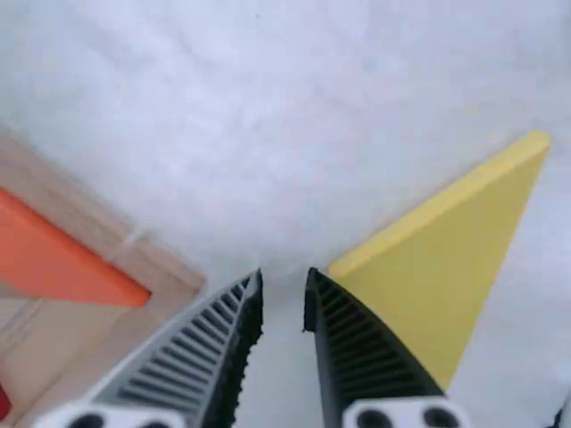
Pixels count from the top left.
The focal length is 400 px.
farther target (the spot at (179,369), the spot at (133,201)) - The spot at (133,201).
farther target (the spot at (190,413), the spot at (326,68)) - The spot at (326,68).
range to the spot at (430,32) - 3.7 inches.
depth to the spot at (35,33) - 3.8 inches.
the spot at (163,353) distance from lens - 3.6 inches.
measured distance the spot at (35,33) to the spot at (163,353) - 3.2 inches.
